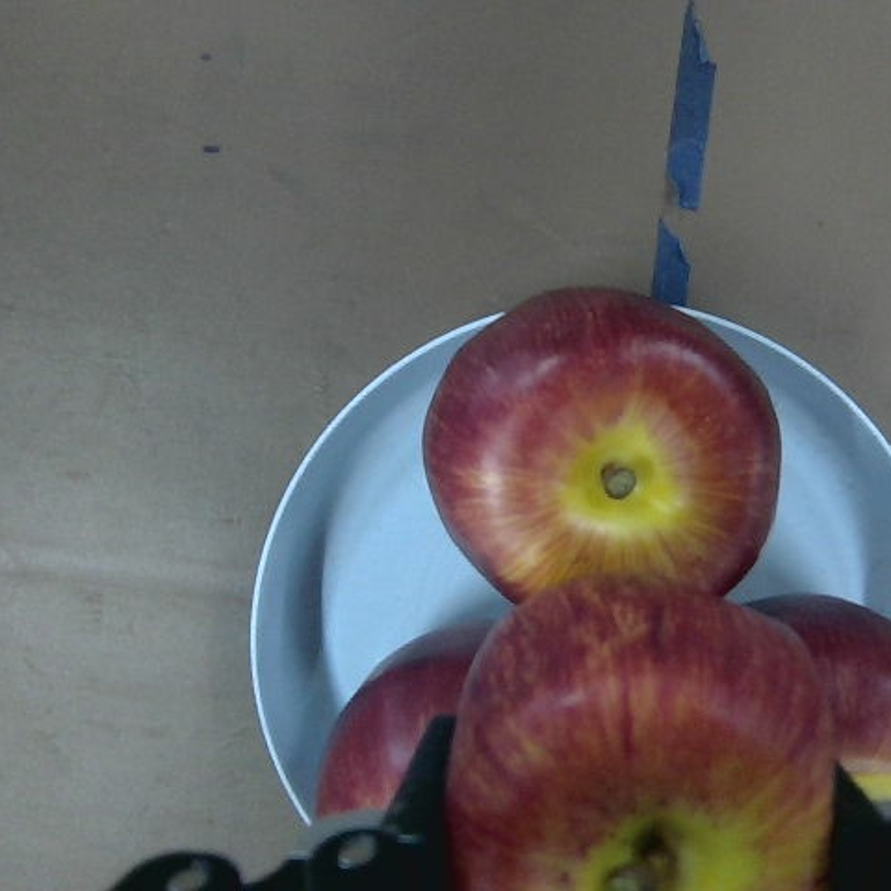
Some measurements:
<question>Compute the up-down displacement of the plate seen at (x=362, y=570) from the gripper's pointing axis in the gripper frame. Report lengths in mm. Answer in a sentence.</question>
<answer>For the arm to point straight at the plate, its up/down shift in the gripper's own frame is 16 millimetres up.</answer>
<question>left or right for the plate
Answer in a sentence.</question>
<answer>In this image, the plate sits on the gripper's left.</answer>
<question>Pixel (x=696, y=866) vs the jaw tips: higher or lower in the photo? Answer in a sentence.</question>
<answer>In the photo, pixel (x=696, y=866) appears lower than the jaw tips.</answer>
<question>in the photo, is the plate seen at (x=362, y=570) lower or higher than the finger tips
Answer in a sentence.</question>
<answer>The plate seen at (x=362, y=570) is higher in the photo.</answer>
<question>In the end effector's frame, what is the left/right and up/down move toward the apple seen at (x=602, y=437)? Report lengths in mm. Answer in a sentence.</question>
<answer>To center the apple seen at (x=602, y=437) on the tool axis, the gripper moves 2 millimetres left and 59 millimetres up.</answer>
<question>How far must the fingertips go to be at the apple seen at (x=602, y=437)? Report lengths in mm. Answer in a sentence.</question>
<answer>Measured from the fingertips, the apple seen at (x=602, y=437) is 61 millimetres away.</answer>
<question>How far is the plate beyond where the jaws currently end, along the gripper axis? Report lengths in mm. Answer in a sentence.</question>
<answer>The along-axis distance from the fingertips to the plate works out to 80 millimetres.</answer>
